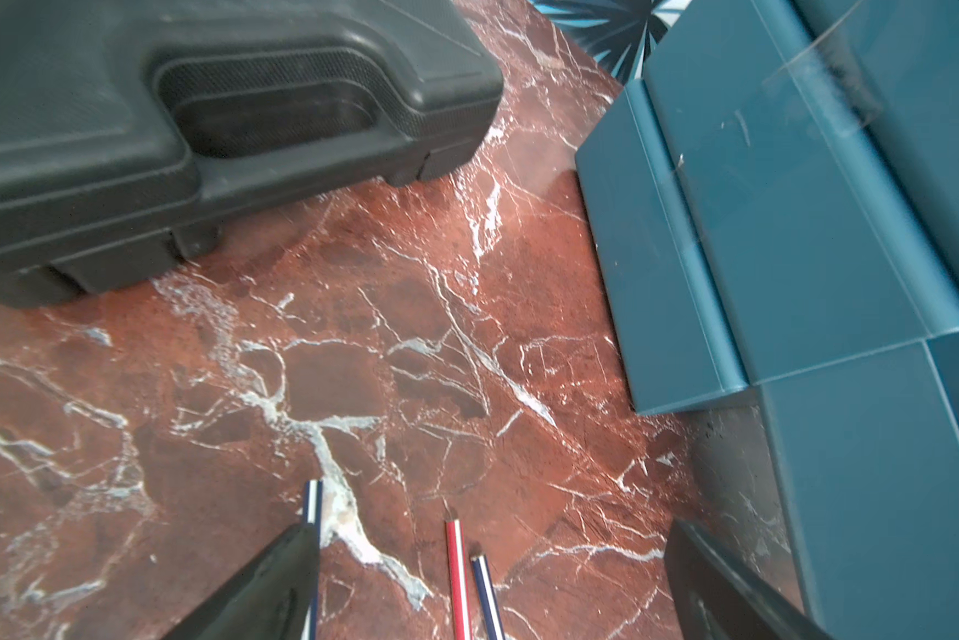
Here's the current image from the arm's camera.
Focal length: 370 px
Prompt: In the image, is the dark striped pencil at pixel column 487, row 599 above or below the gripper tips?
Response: below

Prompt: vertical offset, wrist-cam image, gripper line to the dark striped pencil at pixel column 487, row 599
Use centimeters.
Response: down 9 cm

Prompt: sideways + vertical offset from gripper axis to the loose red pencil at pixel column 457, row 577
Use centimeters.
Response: left 2 cm, then down 8 cm

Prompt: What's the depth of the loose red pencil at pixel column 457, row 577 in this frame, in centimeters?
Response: 17 cm

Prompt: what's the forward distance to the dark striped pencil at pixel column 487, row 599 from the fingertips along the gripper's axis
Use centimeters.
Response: 3 cm

